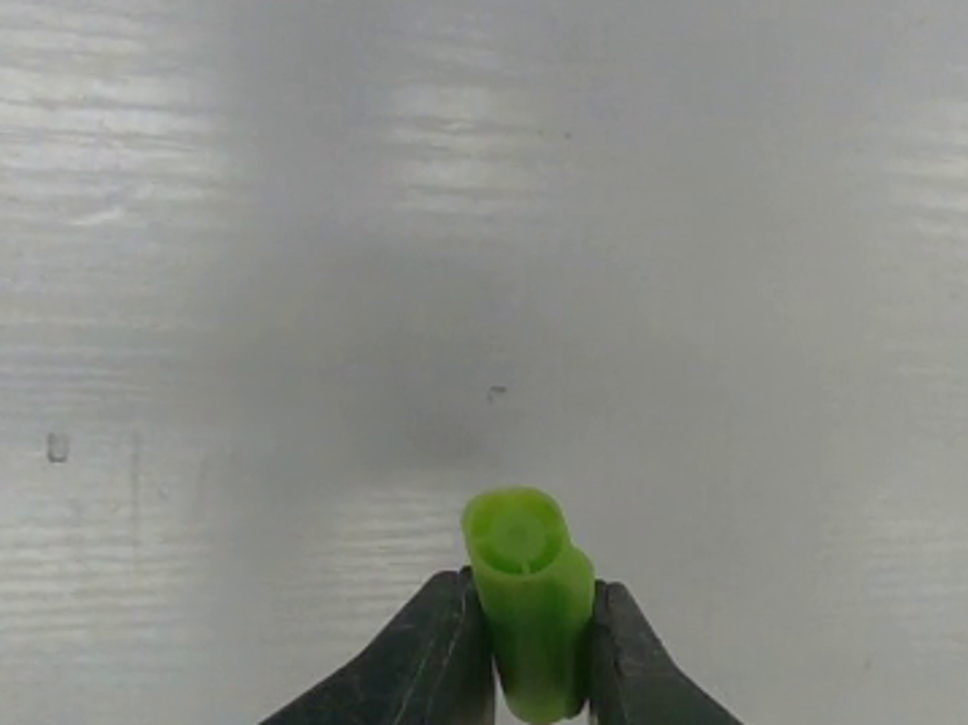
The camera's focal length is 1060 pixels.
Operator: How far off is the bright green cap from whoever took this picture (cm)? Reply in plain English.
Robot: About 12.5 cm.
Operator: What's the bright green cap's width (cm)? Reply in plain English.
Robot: Something like 1.3 cm.
